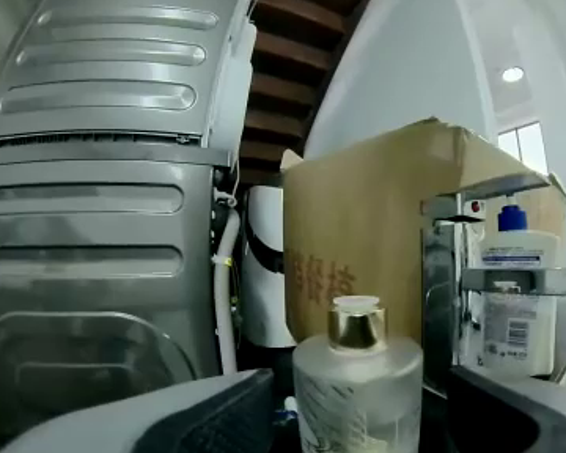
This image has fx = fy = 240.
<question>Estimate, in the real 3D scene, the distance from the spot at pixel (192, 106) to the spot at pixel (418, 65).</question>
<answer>approx. 1.062 metres</answer>
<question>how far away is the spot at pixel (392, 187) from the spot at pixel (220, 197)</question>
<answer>approx. 0.304 metres</answer>
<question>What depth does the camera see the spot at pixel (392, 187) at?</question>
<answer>approx. 0.266 metres</answer>
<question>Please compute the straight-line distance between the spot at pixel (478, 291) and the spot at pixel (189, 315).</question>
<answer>approx. 0.383 metres</answer>
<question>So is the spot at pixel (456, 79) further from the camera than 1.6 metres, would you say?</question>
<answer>no</answer>
